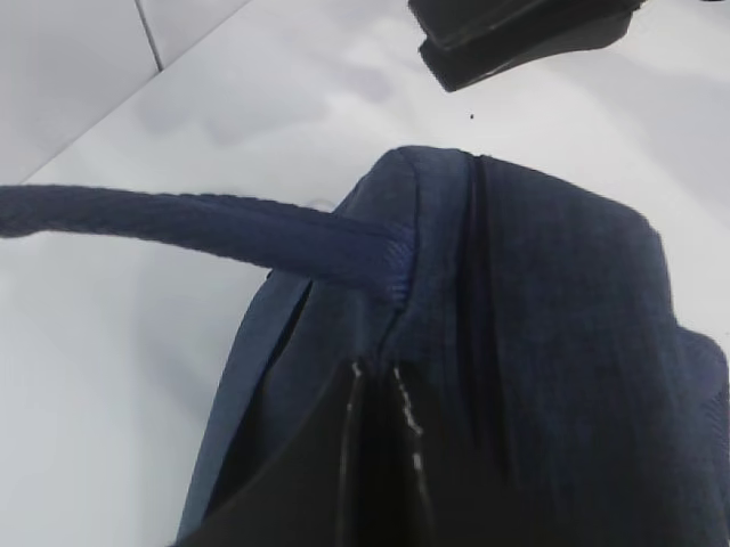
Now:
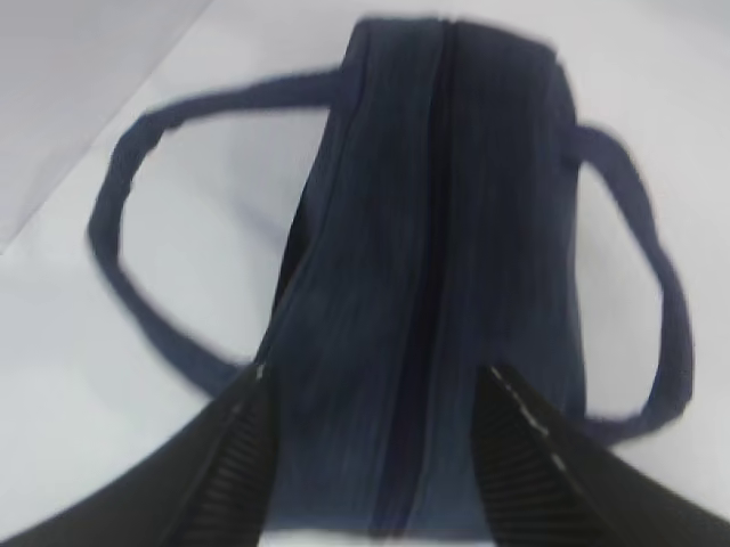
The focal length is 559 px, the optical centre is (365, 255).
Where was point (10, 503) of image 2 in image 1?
out of view
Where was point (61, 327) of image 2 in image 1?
out of view
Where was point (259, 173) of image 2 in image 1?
[155, 310]
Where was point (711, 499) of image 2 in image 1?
out of view
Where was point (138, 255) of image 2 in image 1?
out of view
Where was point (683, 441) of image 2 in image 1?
out of view
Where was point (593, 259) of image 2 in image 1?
hidden
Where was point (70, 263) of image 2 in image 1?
out of view
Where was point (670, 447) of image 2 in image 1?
out of view
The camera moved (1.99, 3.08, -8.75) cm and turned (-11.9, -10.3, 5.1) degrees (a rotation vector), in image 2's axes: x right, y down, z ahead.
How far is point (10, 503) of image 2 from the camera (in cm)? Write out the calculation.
Match in image 1: out of view, so can't triangulate
Depth by eye ≈ 35.6 cm
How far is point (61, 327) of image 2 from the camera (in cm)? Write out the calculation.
Match in image 1: out of view, so can't triangulate
Depth by eye ≈ 38.3 cm
